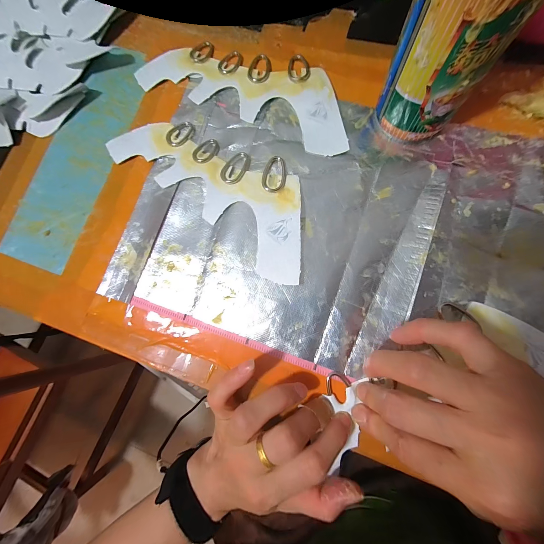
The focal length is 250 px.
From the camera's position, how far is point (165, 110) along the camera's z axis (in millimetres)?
243

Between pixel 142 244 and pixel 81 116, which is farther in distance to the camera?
pixel 81 116

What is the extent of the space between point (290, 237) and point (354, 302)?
0.245ft

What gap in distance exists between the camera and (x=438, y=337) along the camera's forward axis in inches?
5.49

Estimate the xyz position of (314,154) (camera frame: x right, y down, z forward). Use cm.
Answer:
(3.8, -10.5, 22.0)

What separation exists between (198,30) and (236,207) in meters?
0.204

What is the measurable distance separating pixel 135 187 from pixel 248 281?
14.3cm

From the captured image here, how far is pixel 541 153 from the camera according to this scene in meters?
0.204

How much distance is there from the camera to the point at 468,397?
0.122 m

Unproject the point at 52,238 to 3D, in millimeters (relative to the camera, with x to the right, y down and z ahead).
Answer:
(-206, -32, 231)

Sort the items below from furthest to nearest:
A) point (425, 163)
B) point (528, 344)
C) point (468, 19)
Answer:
point (425, 163), point (528, 344), point (468, 19)

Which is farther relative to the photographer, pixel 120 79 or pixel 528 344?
pixel 120 79

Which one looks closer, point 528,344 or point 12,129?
point 528,344

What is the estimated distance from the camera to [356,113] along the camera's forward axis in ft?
0.740

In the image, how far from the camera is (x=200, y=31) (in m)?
0.257

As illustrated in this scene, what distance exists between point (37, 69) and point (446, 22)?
366 millimetres

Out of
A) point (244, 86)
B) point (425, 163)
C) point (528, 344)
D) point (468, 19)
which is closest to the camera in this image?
point (468, 19)

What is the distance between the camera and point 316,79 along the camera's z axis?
0.229 meters

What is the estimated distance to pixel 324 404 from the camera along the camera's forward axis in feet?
0.603

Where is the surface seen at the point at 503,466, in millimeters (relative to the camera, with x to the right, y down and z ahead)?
(103, 87, 110)

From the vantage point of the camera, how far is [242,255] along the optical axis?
21.0cm

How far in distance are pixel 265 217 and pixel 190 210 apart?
6.9cm

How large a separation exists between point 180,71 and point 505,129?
11.96 inches
